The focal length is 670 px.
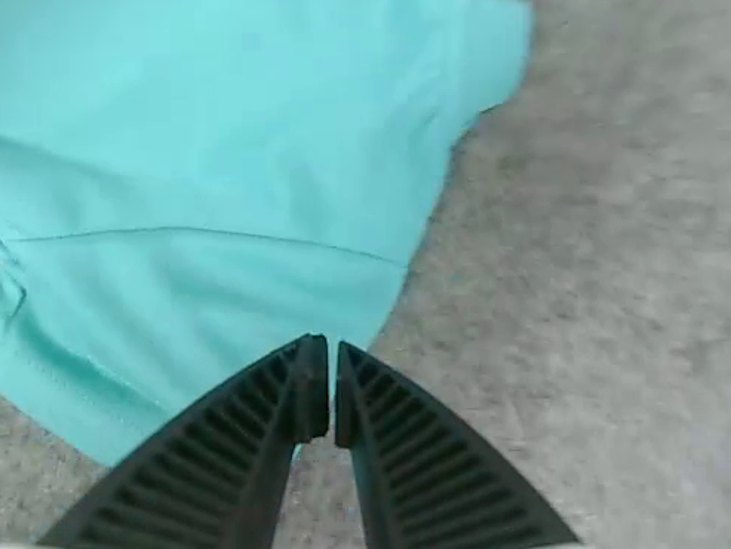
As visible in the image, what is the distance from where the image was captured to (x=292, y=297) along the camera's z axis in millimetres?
266

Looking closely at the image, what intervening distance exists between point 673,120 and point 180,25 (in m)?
0.205

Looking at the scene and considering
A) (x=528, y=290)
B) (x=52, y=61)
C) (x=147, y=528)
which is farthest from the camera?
(x=528, y=290)

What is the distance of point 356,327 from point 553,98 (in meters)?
0.124

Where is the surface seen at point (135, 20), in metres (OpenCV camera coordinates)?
(-0.083, -0.092, 0.240)

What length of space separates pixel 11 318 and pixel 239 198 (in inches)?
3.66

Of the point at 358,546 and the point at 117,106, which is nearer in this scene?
the point at 117,106

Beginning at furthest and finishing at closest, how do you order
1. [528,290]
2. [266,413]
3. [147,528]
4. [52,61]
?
[528,290], [52,61], [266,413], [147,528]

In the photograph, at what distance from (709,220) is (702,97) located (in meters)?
0.054

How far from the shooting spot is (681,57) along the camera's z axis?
10.97 inches

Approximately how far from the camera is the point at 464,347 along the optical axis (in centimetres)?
28.3

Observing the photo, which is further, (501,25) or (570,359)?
(570,359)

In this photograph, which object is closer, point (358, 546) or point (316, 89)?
point (316, 89)

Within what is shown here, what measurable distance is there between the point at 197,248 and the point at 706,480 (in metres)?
0.252

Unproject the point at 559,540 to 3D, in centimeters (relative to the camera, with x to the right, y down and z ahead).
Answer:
(2.4, 3.2, 8.3)

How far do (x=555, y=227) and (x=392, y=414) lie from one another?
0.192 meters

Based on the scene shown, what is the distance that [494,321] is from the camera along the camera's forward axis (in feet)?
0.930

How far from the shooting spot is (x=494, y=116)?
0.270m

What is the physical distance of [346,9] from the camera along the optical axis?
23.9 cm

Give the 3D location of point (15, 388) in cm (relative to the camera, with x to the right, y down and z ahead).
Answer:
(-12.9, 4.2, 25.2)

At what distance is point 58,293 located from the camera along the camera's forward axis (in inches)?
9.82

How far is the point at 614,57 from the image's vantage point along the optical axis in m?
0.274

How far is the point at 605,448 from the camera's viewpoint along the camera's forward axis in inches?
11.87
